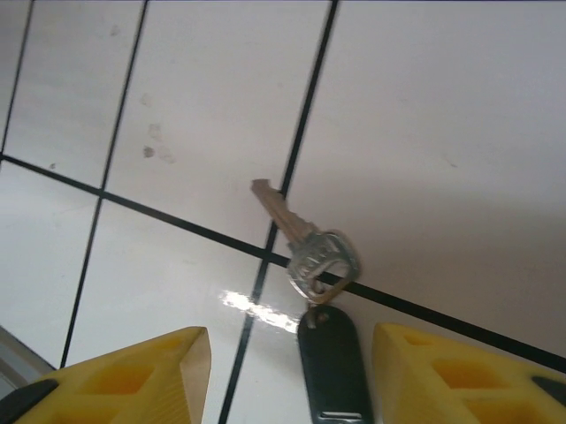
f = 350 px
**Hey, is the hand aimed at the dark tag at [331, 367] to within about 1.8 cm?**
no

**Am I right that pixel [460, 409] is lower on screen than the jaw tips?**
yes

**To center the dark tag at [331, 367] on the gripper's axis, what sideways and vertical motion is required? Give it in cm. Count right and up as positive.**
1.4, -2.4

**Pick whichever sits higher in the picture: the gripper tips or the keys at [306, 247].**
the keys at [306, 247]

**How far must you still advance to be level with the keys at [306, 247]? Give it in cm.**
4.0

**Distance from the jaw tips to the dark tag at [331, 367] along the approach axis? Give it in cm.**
1.3

